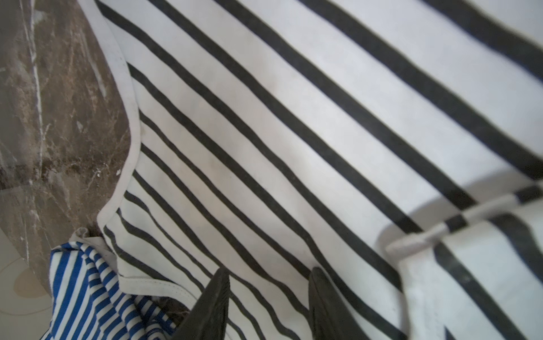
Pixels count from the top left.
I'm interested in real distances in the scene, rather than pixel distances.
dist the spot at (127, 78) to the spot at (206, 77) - 0.06 m.
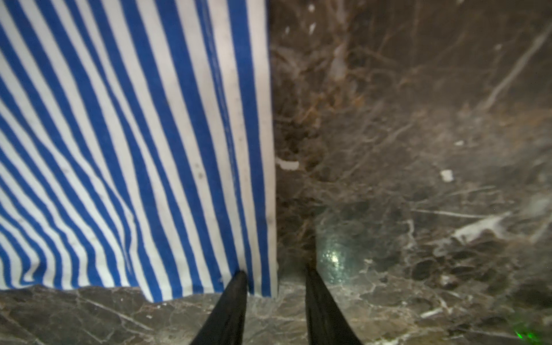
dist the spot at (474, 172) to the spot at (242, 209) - 0.09 m.
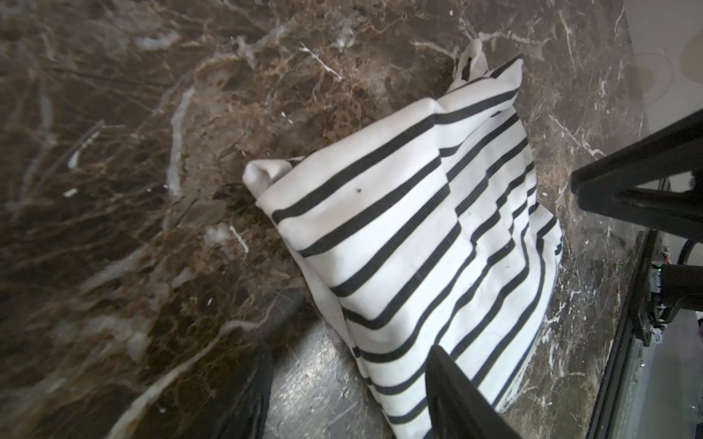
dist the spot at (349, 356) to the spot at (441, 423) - 0.06 m.
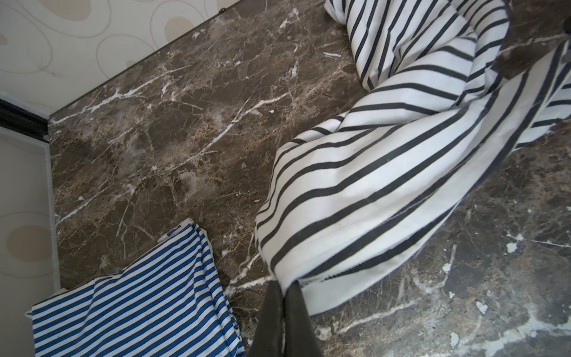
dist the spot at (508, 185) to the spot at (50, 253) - 0.58 m.
